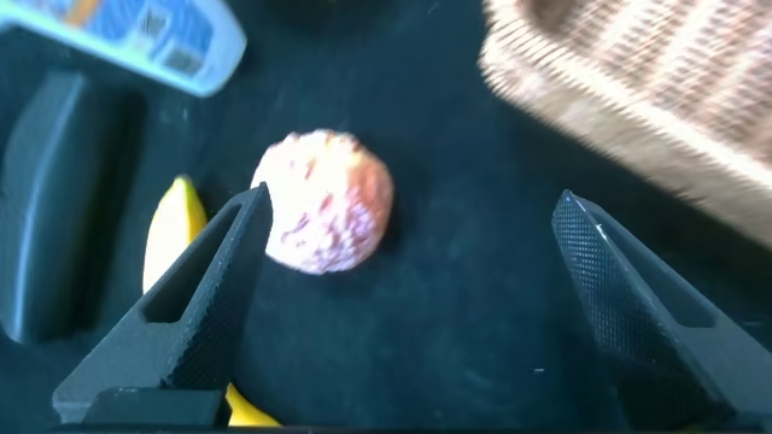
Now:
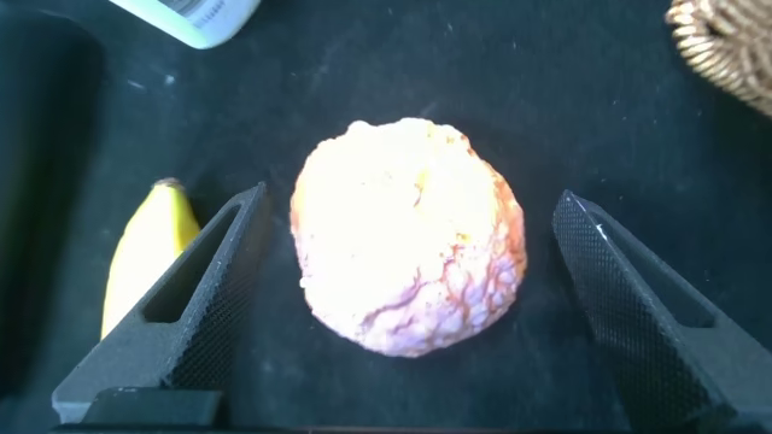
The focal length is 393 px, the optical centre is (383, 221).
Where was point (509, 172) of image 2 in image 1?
[392, 164]
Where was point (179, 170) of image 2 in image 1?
[189, 171]
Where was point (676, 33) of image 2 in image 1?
[482, 74]
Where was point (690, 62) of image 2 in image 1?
[493, 90]
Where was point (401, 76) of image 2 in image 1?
[324, 107]
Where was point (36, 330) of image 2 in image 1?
[99, 281]
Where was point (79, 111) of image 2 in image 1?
[130, 136]
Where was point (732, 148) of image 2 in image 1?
[530, 143]
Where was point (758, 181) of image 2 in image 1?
[547, 163]
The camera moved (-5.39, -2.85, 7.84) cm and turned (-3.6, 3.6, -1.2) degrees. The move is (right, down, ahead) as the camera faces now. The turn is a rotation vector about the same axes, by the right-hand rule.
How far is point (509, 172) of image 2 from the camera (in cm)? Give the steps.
Match in image 1: (392, 164)
Lens distortion: small
Corrected for the turn = (392, 164) rotated by (3.6, -3.6, 1.2) degrees = (369, 138)
Shift in x = 369 - 509 = -140 px
Pixels from centre = 369 - 383 = -14 px
Depth = (focal length · move right - pixels from centre · move ahead) / shift = (393 · (-5.39) - (-14) · 7.84) / (-140) = (-2118.27 - (-109.76)) / (-140) = -2008.51 / (-140) = 14.3 cm
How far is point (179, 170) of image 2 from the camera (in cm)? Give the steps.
Match in image 1: (189, 171)
Lens distortion: small
Corrected for the turn = (189, 171) rotated by (3.6, -3.6, 1.2) degrees = (156, 139)
Shift in y = 139 - 170 = -31 px
Pixels from centre = 139 - 221 = -82 px
Depth = (focal length · move down - pixels from centre · move ahead) / shift = (393 · (-2.85) - (-82) · 7.84) / (-31) = (-1120.05 - (-642.88)) / (-31) = -477.17 / (-31) = 15.4 cm
